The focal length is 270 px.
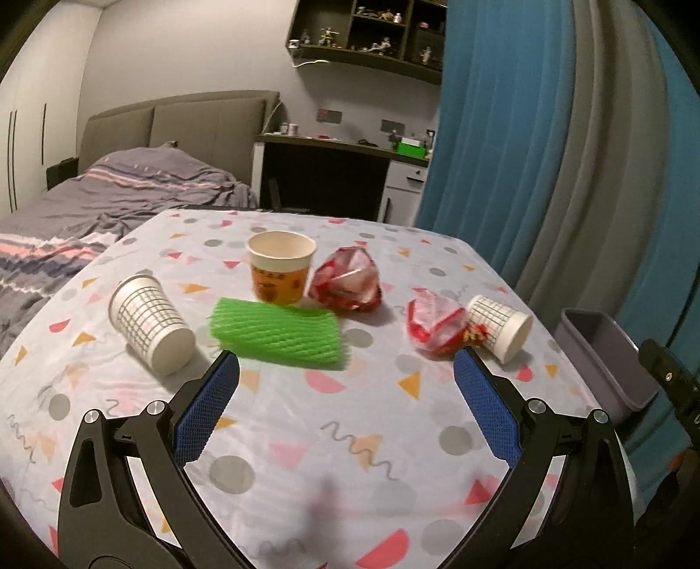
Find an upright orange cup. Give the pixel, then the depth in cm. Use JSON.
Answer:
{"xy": [280, 267], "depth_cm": 24.7}

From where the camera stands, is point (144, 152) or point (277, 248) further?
point (144, 152)

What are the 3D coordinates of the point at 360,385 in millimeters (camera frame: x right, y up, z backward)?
(13, -96, -227)

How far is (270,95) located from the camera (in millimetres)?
1416

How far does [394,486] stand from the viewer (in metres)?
0.146

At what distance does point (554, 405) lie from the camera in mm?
216

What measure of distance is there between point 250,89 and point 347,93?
2.280 feet

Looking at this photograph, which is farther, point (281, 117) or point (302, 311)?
point (281, 117)

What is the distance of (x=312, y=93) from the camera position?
153.0cm

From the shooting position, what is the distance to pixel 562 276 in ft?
1.537

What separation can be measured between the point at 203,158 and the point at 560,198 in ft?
5.864

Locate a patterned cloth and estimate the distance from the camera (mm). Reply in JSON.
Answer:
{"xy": [333, 420], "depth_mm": 191}

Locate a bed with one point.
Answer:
[110,206]

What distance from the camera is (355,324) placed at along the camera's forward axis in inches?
11.91

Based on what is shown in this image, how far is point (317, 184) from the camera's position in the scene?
5.193 feet

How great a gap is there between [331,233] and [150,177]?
4.403 feet

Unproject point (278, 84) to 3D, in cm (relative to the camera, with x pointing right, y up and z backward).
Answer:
(-48.0, 136.2, -146.0)

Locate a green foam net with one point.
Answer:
(276, 335)

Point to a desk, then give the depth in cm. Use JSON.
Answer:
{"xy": [333, 171], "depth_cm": 150.2}

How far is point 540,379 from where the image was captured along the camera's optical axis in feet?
0.837

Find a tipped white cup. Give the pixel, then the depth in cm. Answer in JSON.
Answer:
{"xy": [151, 326], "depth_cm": 16.7}

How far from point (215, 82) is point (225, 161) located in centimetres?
72.3

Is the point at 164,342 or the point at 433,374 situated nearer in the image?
the point at 164,342
